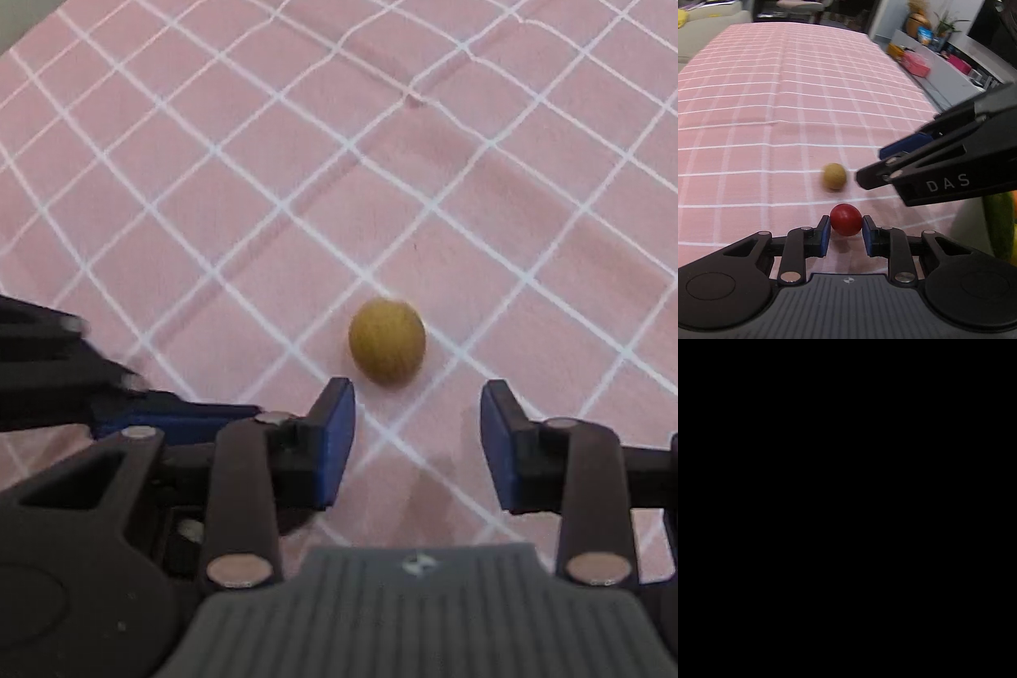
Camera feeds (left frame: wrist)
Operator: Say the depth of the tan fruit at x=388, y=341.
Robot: 19.5cm from the camera.
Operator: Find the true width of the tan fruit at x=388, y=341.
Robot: Approximately 2.7cm.
